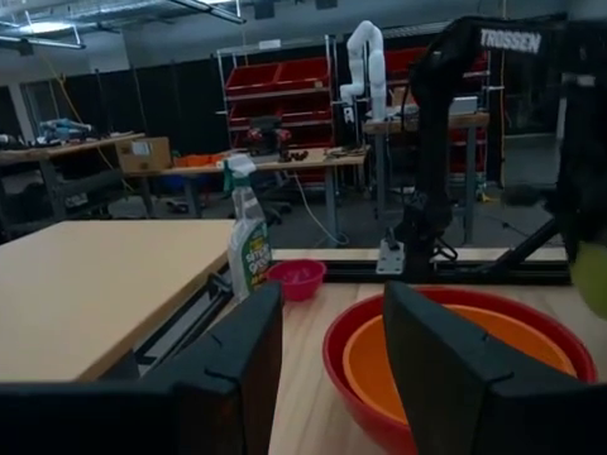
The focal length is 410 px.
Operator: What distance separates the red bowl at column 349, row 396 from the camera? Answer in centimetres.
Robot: It's about 36.9cm away.
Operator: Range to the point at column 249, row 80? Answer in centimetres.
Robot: 428.7cm or so.
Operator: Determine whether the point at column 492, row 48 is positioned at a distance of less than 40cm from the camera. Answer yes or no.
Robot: no
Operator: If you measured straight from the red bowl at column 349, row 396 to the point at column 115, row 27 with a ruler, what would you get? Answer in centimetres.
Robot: Around 593.2cm.
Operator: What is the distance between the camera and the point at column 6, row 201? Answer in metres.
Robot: Close to 3.474m.
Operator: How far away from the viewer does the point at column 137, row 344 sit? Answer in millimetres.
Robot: About 666mm from the camera.
